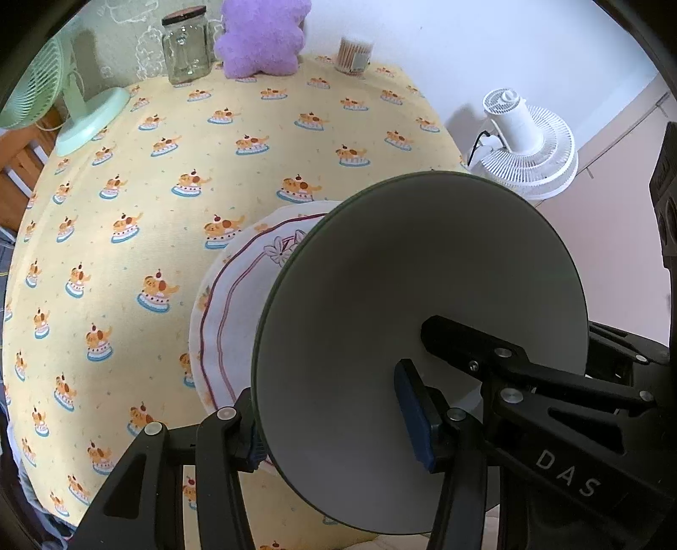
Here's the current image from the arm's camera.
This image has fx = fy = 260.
Estimate how far the spot at (183, 351) lies from the spot at (458, 227) in the physical scene.
A: 33.1 centimeters
B: 12.8 centimeters
C: 53.4 centimeters
D: 20.6 centimeters
Answer: D: 20.6 centimeters
Estimate how far the spot at (331, 197) lies from the spot at (326, 407) in the physical scene.
A: 9.6 centimeters
B: 20.9 centimeters
C: 14.2 centimeters
Answer: B: 20.9 centimeters
Estimate how far the spot at (366, 427) lies from the spot at (382, 75) in the physical scene.
A: 53.4 centimeters
B: 35.0 centimeters
C: 124.3 centimeters
D: 81.4 centimeters
Answer: A: 53.4 centimeters
Please tell me the depth of the spot at (366, 427) as seen from the camera.
A: 2.2 centimeters
B: 19.7 centimeters
C: 9.5 centimeters
D: 4.6 centimeters
Answer: C: 9.5 centimeters
